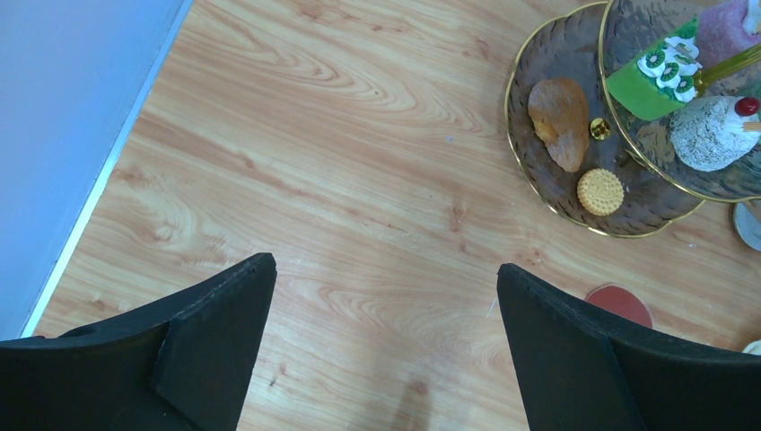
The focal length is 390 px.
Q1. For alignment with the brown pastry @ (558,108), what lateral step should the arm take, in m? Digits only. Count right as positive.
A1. +0.167

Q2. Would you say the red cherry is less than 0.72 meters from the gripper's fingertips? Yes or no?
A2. yes

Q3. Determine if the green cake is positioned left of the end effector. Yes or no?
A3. no

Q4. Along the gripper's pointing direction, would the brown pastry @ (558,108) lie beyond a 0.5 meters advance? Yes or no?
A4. no

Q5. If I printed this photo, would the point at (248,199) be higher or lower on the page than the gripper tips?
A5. higher

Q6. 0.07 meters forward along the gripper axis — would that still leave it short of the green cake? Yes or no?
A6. yes

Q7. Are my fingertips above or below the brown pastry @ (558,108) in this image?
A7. below

